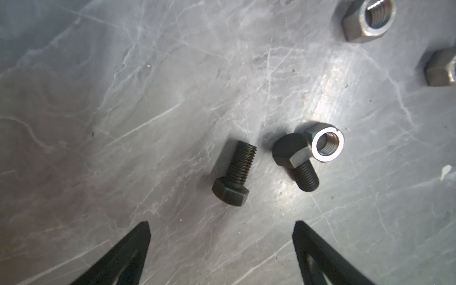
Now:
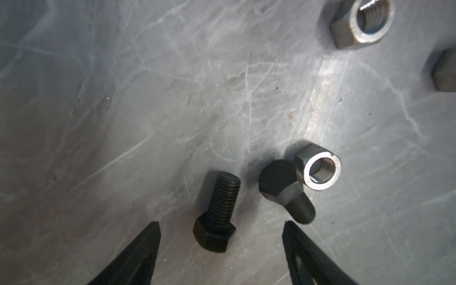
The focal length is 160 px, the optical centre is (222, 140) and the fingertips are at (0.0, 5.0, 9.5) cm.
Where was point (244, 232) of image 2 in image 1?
[254, 199]
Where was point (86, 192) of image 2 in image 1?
[118, 149]
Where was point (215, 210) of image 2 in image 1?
[234, 170]
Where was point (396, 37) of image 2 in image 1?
[395, 36]
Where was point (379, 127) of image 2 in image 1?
[377, 113]
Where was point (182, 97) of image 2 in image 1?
[212, 71]
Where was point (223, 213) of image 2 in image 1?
[240, 173]
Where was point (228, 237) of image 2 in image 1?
[243, 194]
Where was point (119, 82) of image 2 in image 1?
[160, 52]
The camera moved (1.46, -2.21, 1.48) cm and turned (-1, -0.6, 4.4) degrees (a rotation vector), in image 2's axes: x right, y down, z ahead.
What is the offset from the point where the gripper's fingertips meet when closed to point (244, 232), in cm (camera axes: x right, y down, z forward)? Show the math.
In image 1: (254, 199)
Lens distortion: small
With the camera's turn undone = (254, 199) rotated by (1, 0.6, -4.4) degrees = (260, 193)
Shift in y = 193 - 232 = -39 px
Pixels from centre = 193 - 140 = 53 px
Depth = (focal length × move down - pixels from centre × move ahead) / shift = (160 × (-2.21) - 53 × 1.48) / (-39) = (-353.6 - 78.44) / (-39) = -432.04 / (-39) = 11.1 cm
Right of the camera ≈ 1.5 cm
Down from the camera ≈ 6.0 cm
Offset = (right, down, depth) - fingertips = (1.5, 6.0, 11.1) - (0.0, 5.0, 9.5) = (1.5, 1.0, 1.6) cm
Would the fingertips close on that exact spot? maybe
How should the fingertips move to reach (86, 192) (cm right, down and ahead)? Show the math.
In image 1: (118, 149)
Lens distortion: small
With the camera's turn undone = (118, 149) rotated by (1, 0.6, -4.4) degrees = (121, 154)
Shift in y = 154 - 192 = -38 px
Pixels from centre = 154 - 140 = 14 px
Depth = (focal length × move down - pixels from centre × move ahead) / shift = (160 × (-2.21) - 14 × 1.48) / (-38) = (-353.6 - 20.72) / (-38) = -374.32 / (-38) = 9.9 cm
Right of the camera ≈ -8.4 cm
Down from the camera ≈ 3.0 cm
Offset = (right, down, depth) - fingertips = (-8.4, 3.0, 9.9) - (0.0, 5.0, 9.5) = (-8.4, -2.0, 0.4) cm
Would the fingertips close on that exact spot? no
